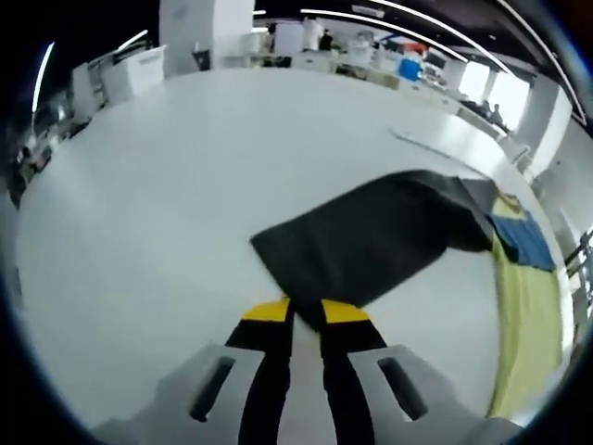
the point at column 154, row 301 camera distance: 4.0 in
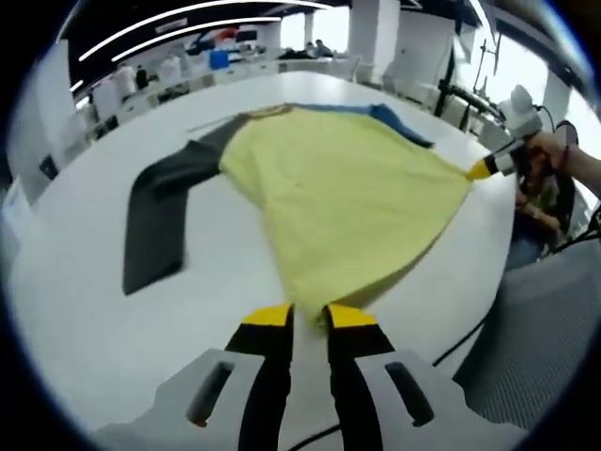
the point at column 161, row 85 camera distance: 50.3 in
